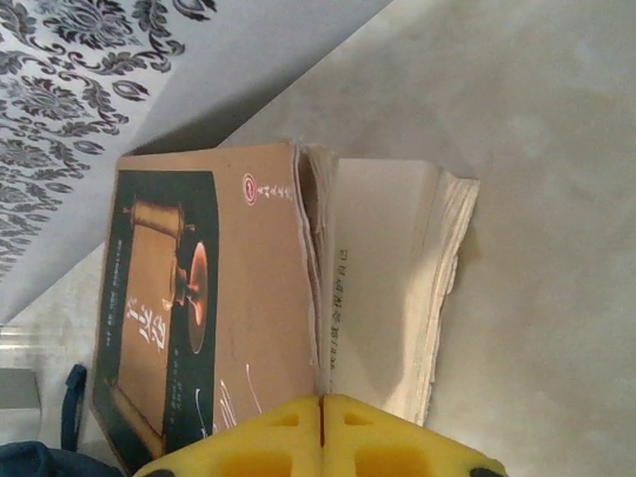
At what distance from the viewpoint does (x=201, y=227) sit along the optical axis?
5.96 inches

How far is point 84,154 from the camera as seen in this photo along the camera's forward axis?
24.9 centimetres

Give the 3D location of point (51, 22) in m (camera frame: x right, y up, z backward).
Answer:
(-0.095, 0.077, -0.165)

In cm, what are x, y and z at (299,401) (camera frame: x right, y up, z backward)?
(-0.3, -3.0, -8.6)

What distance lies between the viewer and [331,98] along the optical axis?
16.2 cm

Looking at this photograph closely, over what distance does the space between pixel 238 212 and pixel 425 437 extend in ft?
0.27

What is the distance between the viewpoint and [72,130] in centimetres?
22.7

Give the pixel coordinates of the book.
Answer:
(234, 310)

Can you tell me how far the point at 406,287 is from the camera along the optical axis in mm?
115

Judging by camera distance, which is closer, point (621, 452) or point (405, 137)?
point (621, 452)

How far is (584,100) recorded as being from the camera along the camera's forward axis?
3.82 inches

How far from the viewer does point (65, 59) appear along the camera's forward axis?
18.2 cm

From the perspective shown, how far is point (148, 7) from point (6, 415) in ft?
1.26

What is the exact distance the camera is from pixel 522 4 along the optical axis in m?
0.11

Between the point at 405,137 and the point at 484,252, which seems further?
the point at 405,137

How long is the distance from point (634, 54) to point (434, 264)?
5.9cm

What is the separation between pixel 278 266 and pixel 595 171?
75 millimetres

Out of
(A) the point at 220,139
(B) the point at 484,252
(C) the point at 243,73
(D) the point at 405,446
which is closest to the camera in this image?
(D) the point at 405,446
